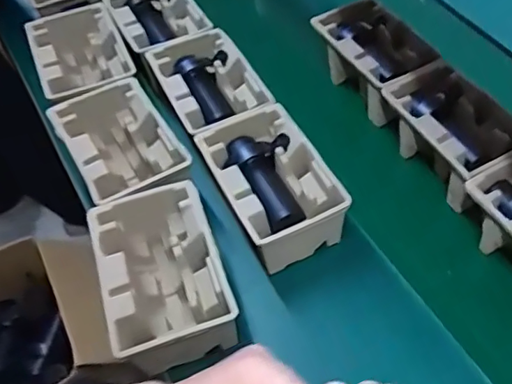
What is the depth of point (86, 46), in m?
0.862
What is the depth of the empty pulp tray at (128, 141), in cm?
79.7
